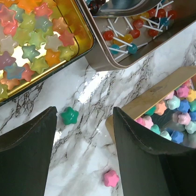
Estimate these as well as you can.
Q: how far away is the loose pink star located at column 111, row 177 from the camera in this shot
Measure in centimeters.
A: 26.0
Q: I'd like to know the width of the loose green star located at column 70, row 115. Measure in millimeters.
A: 22
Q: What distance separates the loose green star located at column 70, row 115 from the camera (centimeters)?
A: 23.3
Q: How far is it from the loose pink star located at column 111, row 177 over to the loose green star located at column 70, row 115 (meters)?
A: 0.112
